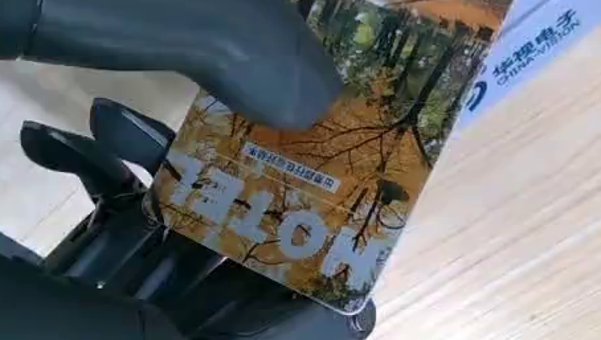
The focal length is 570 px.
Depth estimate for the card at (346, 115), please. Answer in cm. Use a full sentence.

From the lens, the card at (346, 115) is about 12.8 centimetres away.

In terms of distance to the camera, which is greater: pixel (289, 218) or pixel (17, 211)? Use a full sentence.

Between pixel (289, 218) and pixel (17, 211), the one lying at greater depth is pixel (17, 211).

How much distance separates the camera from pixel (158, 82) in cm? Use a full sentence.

From the viewpoint of this photo, pixel (158, 82) is 18.9 centimetres away.

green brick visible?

No

